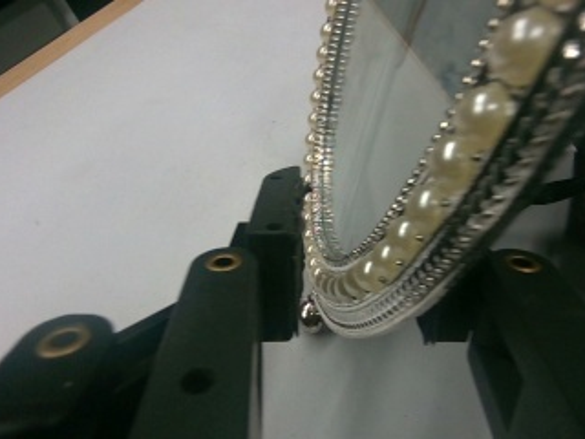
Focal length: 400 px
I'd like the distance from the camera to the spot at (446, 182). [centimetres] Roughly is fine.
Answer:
Around 6 centimetres.
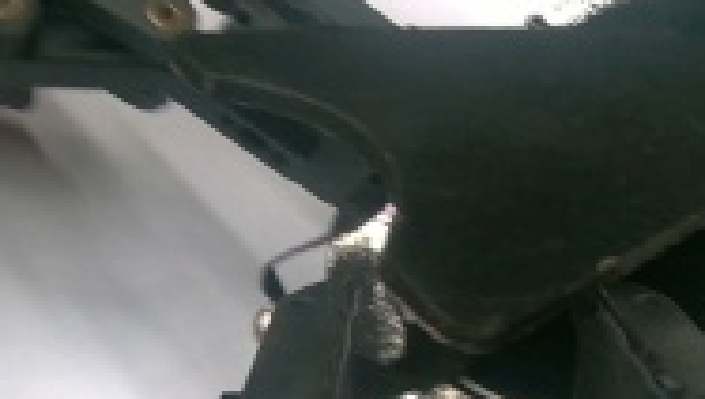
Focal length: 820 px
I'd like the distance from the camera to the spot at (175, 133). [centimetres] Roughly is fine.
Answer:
Around 21 centimetres.
